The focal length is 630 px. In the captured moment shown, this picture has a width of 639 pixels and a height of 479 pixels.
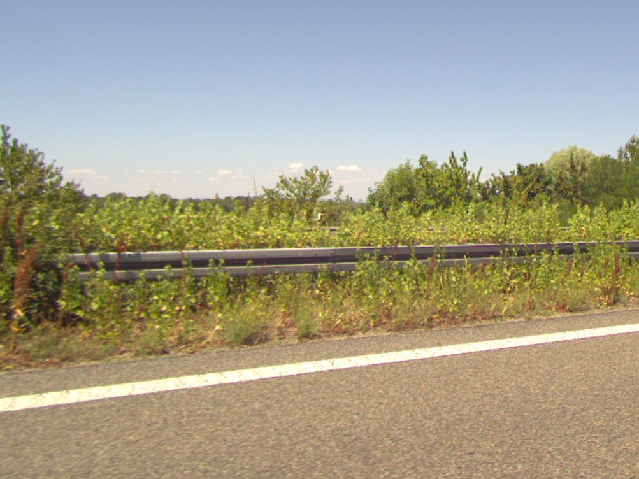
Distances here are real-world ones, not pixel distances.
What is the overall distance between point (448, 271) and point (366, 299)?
182cm

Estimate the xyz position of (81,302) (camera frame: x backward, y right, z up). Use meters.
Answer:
(-6.81, -2.30, -0.58)

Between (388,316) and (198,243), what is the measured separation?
7.91 feet

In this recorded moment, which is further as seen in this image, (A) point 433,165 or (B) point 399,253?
(A) point 433,165

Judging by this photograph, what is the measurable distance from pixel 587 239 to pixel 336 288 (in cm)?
459

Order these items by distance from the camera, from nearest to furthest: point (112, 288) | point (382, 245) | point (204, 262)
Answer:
point (112, 288), point (204, 262), point (382, 245)

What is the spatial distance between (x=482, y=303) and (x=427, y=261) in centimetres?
94

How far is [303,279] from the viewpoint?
341 inches

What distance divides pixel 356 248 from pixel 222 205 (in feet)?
5.76

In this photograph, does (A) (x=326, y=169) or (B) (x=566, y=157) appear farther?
(B) (x=566, y=157)

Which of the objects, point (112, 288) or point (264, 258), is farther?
point (264, 258)

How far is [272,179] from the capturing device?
36886 mm

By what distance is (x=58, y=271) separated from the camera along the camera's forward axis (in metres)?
7.05

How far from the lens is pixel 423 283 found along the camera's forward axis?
806 centimetres

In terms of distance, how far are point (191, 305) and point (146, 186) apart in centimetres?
145

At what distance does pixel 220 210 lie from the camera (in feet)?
27.3

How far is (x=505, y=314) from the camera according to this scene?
299 inches

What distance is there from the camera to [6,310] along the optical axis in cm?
626

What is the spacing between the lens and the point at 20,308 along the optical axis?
696 cm

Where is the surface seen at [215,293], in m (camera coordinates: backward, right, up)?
(-7.32, -1.11, -0.57)

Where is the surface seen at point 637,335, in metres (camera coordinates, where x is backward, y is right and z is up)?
(-6.29, 3.37, -1.00)

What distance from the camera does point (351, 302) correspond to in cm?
808

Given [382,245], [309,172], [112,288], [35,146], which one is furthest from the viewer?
[309,172]
